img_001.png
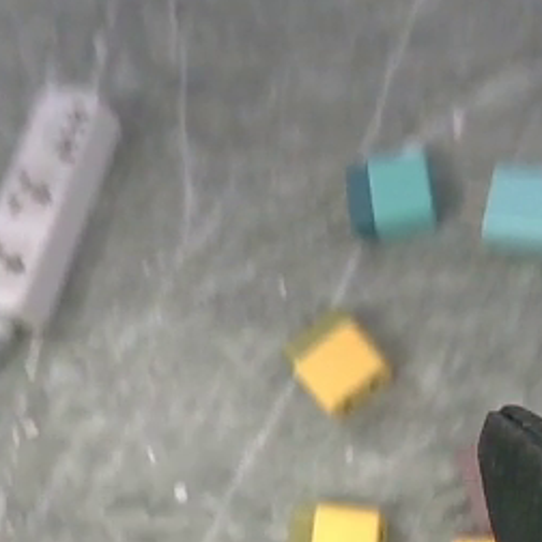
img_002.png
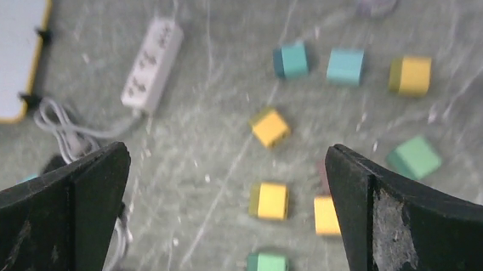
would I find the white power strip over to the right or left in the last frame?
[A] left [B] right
[A] left
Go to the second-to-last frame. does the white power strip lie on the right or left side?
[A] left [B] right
[A] left
